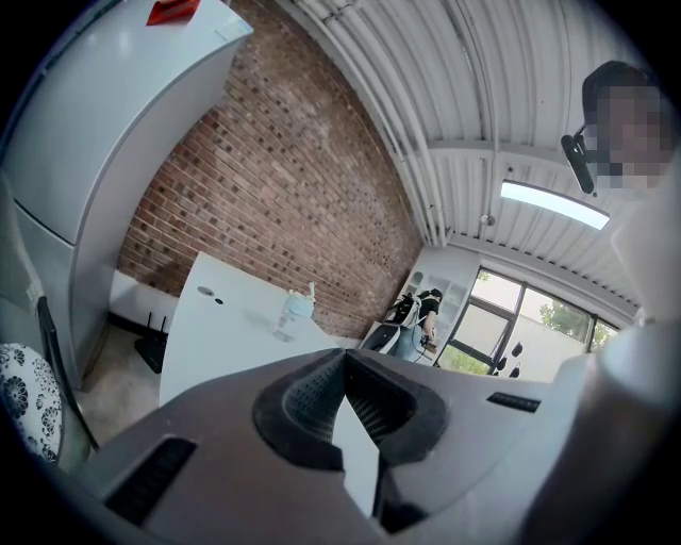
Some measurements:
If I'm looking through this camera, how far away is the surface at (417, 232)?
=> 2.77 m
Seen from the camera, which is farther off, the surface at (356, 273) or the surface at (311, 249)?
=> The surface at (356, 273)
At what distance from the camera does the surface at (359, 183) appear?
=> 1.49 m
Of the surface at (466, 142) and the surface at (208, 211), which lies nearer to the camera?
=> The surface at (208, 211)
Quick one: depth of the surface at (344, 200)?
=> 1.45 m
